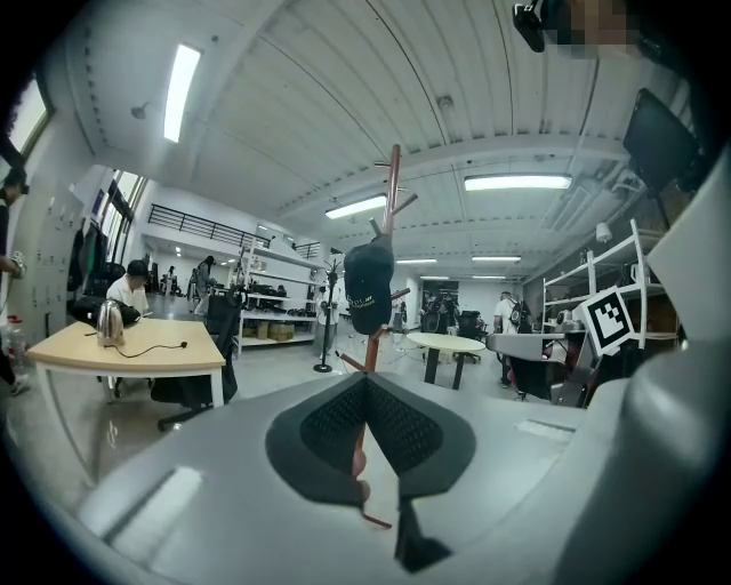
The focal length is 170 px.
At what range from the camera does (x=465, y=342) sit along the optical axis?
1.907 metres

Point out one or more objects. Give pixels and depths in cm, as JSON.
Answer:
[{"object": "cap", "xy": [368, 285], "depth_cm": 41.2}]

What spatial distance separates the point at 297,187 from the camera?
8.250ft

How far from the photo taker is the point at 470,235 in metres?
3.472

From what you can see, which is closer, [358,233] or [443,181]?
[443,181]

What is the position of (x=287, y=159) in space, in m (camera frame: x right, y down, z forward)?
(-1.015, -1.723, 1.855)

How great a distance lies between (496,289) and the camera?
5093 mm

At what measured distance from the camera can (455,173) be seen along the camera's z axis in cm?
181.6

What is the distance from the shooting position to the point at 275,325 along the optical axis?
297.8 cm

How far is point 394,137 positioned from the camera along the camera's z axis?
1.459 metres

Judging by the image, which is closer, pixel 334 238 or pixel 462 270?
pixel 334 238

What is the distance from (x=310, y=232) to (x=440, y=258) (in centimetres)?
380.0

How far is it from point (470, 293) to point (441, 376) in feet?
13.576

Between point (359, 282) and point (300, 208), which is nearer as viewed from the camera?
point (359, 282)

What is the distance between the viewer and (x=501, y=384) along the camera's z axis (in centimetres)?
209.6

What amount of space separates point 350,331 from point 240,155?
5.234 metres

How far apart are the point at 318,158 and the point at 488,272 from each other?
5789 mm

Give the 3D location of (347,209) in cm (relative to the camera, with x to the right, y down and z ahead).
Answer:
(-24.3, -120.1, 245.3)
